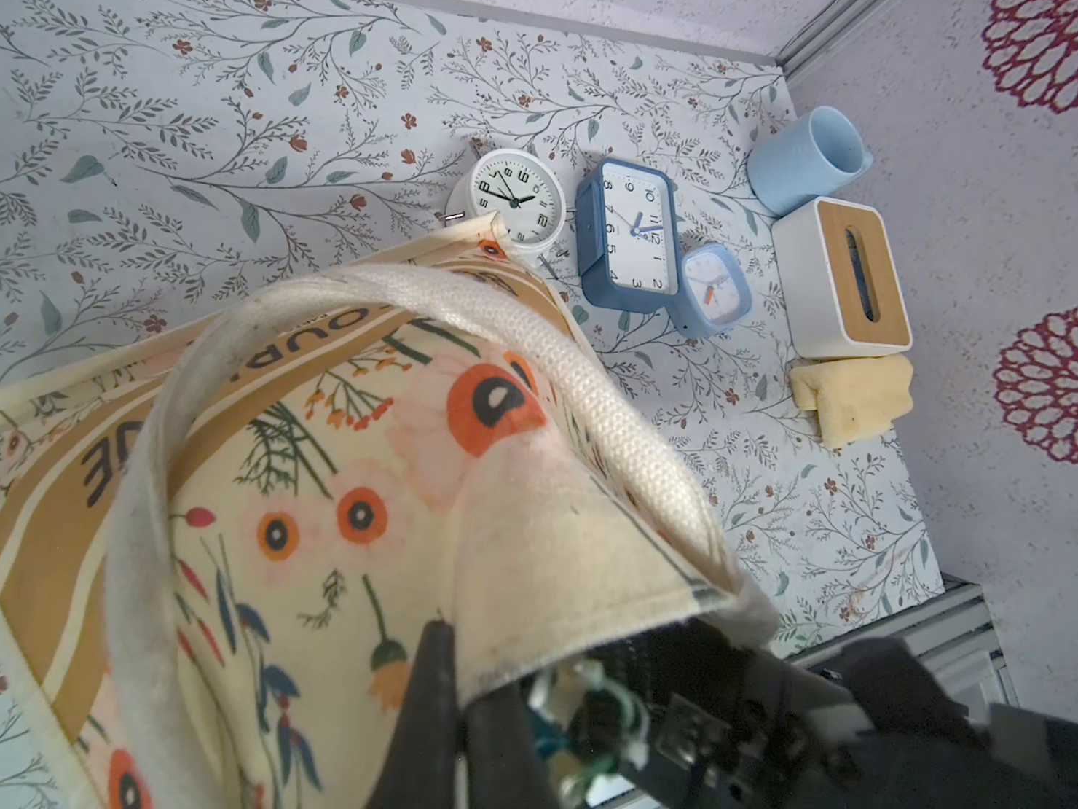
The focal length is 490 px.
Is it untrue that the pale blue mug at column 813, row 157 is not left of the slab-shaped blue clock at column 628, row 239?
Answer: no
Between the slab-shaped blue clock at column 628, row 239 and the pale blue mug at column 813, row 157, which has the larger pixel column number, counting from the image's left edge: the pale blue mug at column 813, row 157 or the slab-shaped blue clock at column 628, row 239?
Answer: the pale blue mug
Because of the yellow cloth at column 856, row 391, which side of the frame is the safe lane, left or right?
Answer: left
